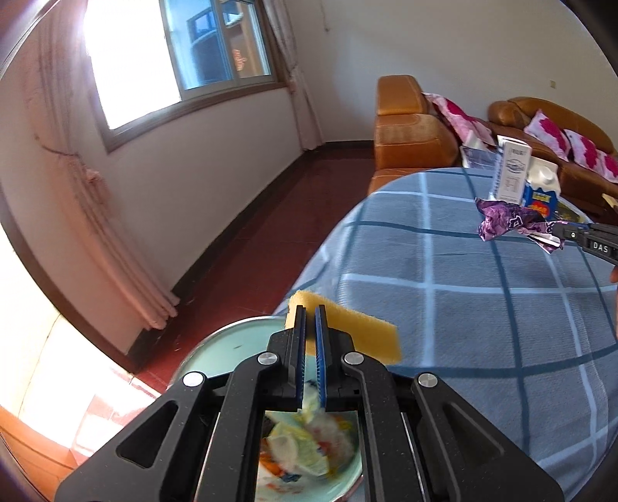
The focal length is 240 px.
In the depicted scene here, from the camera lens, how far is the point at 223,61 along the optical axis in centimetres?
125.0

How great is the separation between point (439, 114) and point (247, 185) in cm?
139.0

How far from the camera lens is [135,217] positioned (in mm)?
865

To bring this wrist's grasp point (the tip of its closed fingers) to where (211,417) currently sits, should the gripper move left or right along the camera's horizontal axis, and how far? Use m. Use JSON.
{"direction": "left", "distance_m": 0.030}

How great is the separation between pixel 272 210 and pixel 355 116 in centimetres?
146.2

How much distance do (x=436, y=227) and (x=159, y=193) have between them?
3.829 feet

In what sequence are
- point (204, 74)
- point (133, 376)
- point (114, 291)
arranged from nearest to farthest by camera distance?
point (114, 291) → point (133, 376) → point (204, 74)

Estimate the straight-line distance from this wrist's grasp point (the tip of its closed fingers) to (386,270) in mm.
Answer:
163

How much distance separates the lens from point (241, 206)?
5.261 feet

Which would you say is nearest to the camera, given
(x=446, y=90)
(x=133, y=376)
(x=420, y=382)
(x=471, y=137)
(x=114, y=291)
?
(x=420, y=382)

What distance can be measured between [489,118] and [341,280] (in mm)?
2691

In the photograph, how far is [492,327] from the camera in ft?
0.601

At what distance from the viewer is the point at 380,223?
1.102ft

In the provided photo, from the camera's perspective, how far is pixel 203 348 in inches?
9.59

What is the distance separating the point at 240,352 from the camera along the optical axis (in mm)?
275

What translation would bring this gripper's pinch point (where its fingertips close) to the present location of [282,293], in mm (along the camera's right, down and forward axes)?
(-128, 154, 991)

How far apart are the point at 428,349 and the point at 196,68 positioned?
1.763 m

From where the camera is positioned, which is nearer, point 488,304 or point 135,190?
point 488,304

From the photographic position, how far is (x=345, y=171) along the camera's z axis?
210.0 cm

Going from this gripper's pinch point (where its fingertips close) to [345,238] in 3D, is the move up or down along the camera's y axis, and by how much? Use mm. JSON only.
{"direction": "up", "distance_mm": 57}

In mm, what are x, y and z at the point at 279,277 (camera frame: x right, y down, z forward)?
(-153, 121, 1208)

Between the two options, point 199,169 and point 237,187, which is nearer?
point 199,169

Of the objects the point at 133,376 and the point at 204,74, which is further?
the point at 204,74

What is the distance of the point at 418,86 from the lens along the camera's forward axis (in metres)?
1.107

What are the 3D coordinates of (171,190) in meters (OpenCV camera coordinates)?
(-0.707, -0.326, 1.047)

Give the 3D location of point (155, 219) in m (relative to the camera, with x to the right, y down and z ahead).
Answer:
(-0.746, -0.168, 0.977)

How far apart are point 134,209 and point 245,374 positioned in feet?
3.700
